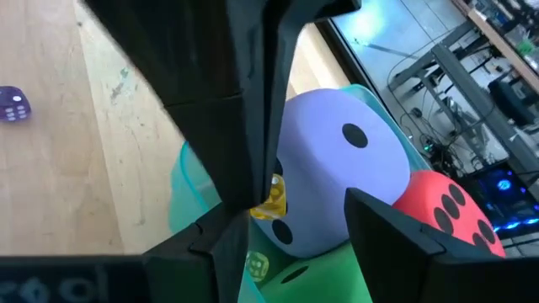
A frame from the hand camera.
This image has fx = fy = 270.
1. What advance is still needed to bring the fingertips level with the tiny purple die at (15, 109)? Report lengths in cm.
Around 5.1 cm.
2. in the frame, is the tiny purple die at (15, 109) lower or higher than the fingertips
Higher.
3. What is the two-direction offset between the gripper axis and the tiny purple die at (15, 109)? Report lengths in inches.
Left 6.0 in, up 1.0 in.
